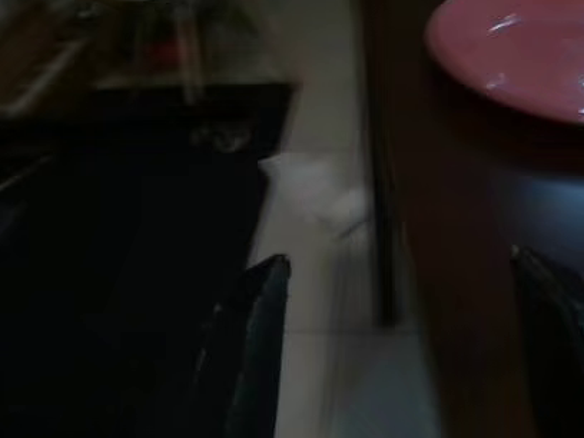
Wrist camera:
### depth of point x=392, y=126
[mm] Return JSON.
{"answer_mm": 340}

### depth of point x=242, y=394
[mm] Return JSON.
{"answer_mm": 74}

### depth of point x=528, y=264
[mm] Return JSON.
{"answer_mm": 97}

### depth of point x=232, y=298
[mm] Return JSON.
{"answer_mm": 91}

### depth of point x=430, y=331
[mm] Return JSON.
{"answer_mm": 236}

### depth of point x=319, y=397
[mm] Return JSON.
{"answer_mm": 967}

